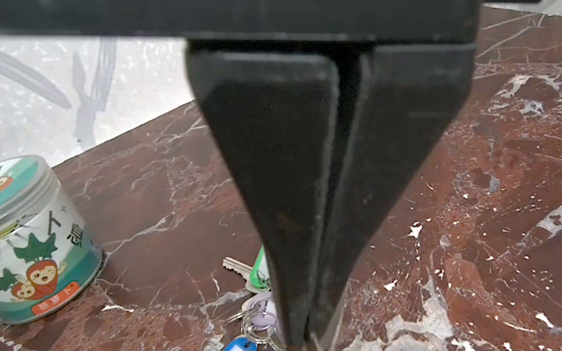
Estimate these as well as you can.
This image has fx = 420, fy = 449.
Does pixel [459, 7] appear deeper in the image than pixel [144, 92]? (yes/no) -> No
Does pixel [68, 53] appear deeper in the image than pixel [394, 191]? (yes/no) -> Yes
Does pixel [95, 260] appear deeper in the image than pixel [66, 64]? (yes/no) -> No
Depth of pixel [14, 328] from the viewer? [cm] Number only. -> 34.0
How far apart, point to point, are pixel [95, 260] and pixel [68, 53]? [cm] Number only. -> 30.1
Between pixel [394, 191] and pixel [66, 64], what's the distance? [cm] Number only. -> 57.1
